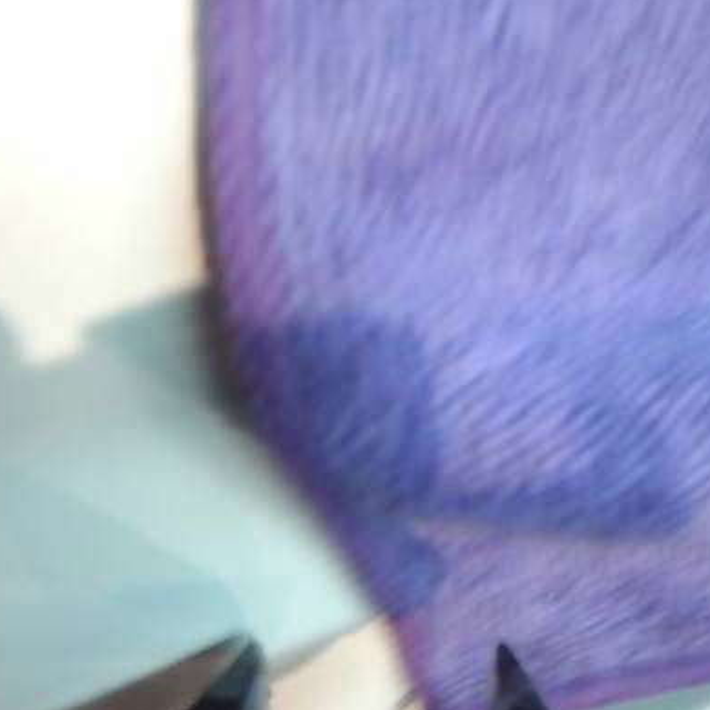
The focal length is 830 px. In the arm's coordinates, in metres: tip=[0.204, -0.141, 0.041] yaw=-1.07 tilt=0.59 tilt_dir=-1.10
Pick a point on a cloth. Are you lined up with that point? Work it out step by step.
Cloth: at (619, 223)
Spot straight below the gripper: (311, 574)
Error right in the image ≈ 0.040 m
Error up in the image ≈ 0.044 m
Image right, in the arm's axes = (cos(yaw), sin(yaw)) = (cos(-1.07), sin(-1.07)) = (0.480, -0.877)
Image up, in the arm's axes = (-sin(yaw), cos(yaw)) = (0.877, 0.480)
Move = error right × image right + error up × image up = 0.040 × (0.480, -0.877) + 0.044 × (0.877, 0.480) = (0.058, -0.014) m
Goal = tip + move = (0.204, -0.141) + (0.058, -0.014) = (0.262, -0.155) m
Distance to move = √(0.058² + (-0.014)²) = 0.060 m
Lined up (within 0.02 m)? 0.060 ≥ 0.02, so no
